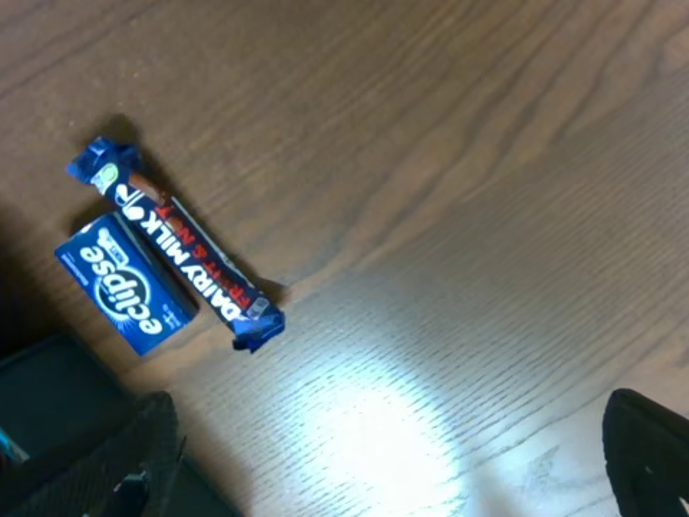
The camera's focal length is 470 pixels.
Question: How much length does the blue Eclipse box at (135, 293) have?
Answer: 7.6 centimetres, roughly.

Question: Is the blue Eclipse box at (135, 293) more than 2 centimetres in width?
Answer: yes

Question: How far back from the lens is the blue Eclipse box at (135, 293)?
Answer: Somewhere near 26.5 centimetres.

